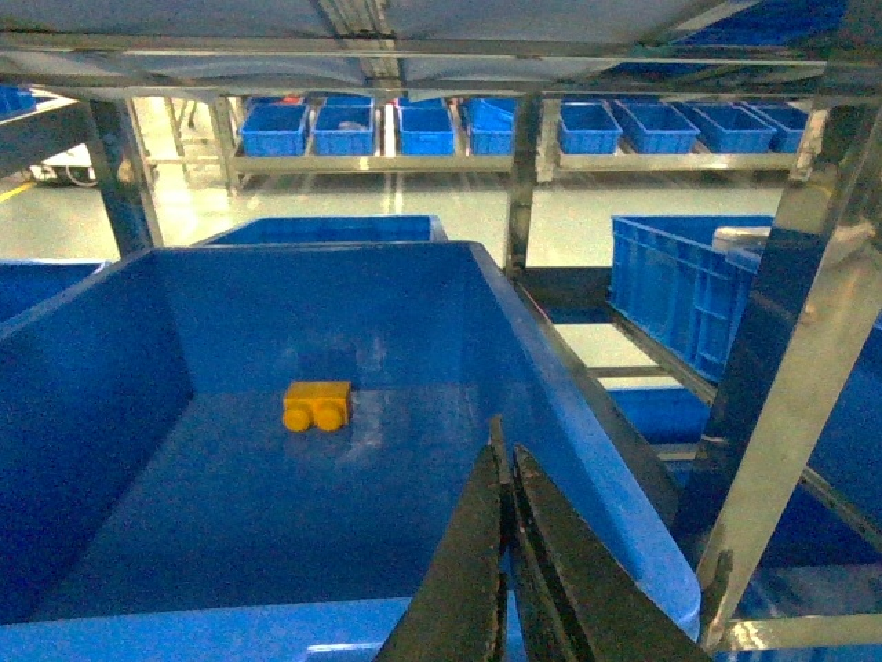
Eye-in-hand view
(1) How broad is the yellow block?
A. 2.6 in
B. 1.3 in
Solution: A.
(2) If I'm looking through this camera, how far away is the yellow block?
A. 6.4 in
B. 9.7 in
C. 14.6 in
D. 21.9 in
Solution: D.
